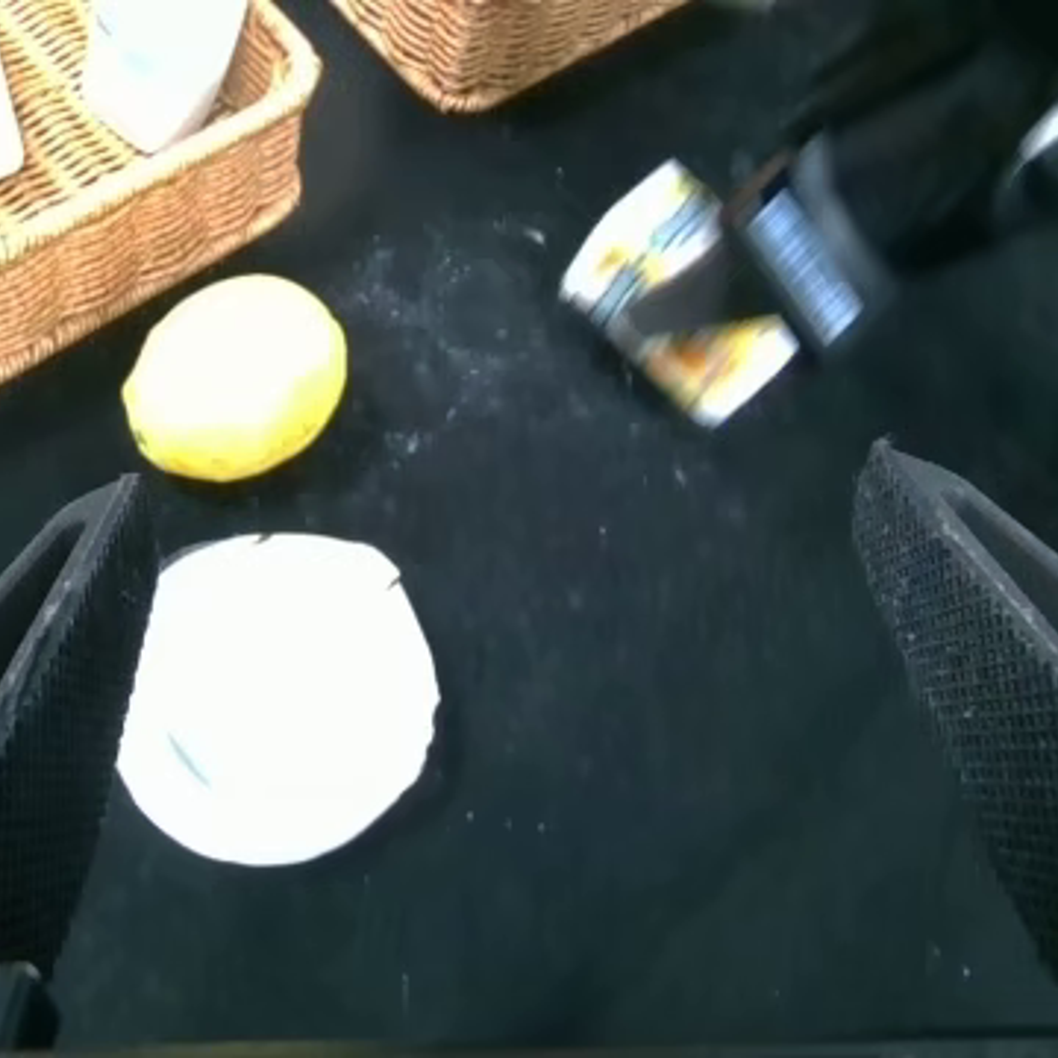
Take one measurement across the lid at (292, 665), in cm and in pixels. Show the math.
Real size ~ 10.6 cm
Edge pixels: (252, 865), (318, 536)
Size in pixels = sqrt((318 - 252)**2 + (865 - 536)**2) = 336 px
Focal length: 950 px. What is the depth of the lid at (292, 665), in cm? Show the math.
Distance from the camera = focal length * real size / size in pixels = 950 * 10.6 / 336 = 30.0 cm
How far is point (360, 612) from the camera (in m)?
0.309
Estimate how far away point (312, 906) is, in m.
0.297
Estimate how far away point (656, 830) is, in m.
0.328
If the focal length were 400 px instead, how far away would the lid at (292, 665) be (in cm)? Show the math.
Distance from the camera = focal length * real size / size in pixels = 400 * 10.6 / 336 = 12.6 cm
